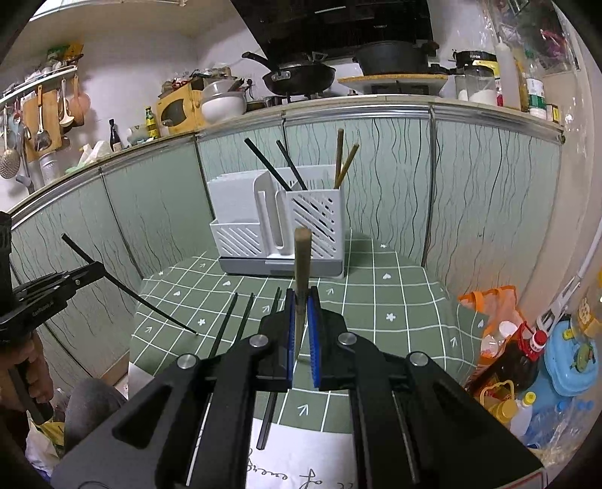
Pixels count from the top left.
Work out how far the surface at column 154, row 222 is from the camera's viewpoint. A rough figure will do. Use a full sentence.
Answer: The surface at column 154, row 222 appears at a camera distance of 770 millimeters.
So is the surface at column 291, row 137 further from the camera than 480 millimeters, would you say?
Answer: yes
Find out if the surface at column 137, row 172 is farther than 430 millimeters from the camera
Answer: yes
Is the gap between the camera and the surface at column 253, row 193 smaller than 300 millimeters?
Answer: no
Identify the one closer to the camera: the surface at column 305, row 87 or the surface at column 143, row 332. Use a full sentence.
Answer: For the surface at column 305, row 87 versus the surface at column 143, row 332, closer to the camera is the surface at column 143, row 332.
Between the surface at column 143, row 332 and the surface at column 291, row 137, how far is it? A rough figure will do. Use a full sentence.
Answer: Measured in 3D, the distance from the surface at column 291, row 137 to the surface at column 143, row 332 is 656 millimeters.
